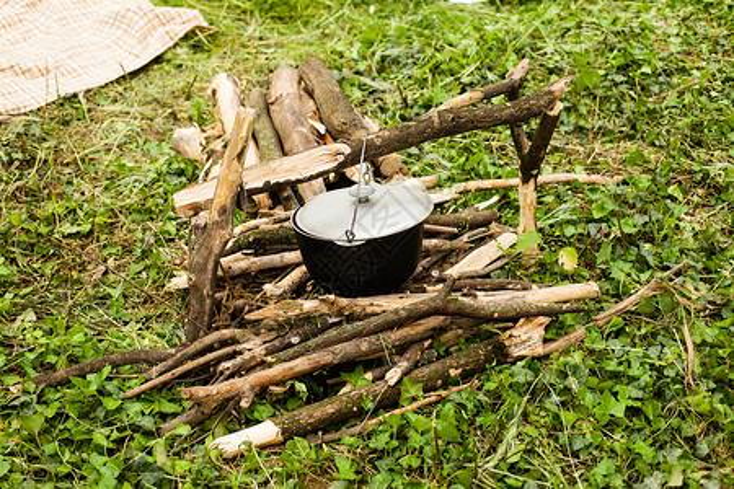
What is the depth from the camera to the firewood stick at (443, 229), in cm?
404.5
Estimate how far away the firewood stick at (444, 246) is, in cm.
389.3
